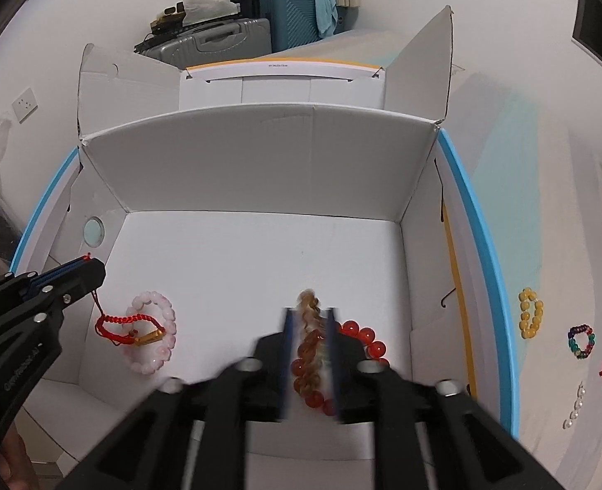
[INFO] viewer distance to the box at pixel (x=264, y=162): 20.4 cm
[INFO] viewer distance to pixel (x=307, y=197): 23.5 cm
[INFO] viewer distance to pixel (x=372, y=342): 18.2 cm
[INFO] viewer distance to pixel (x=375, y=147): 17.9 cm
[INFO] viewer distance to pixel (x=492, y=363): 7.9 cm
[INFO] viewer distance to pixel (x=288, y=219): 25.4 cm
